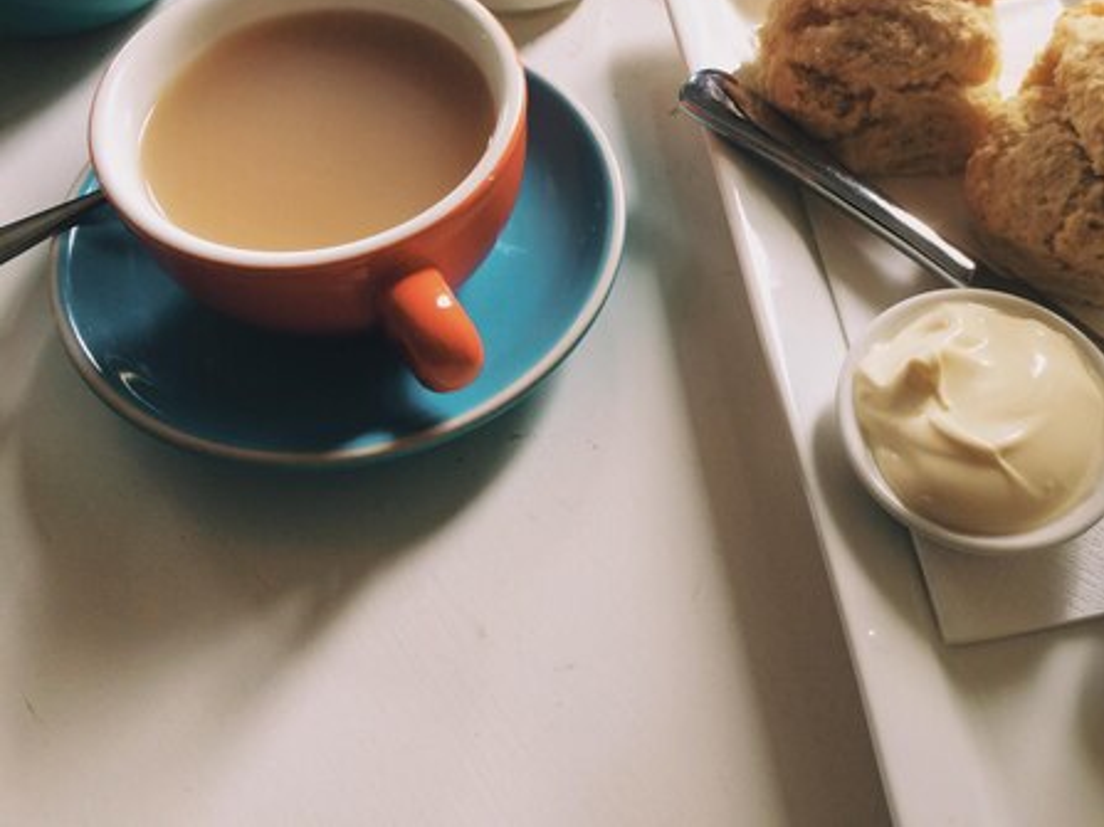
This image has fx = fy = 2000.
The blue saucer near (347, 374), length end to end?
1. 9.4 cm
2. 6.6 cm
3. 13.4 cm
3
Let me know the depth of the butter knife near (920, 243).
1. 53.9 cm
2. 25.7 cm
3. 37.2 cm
1
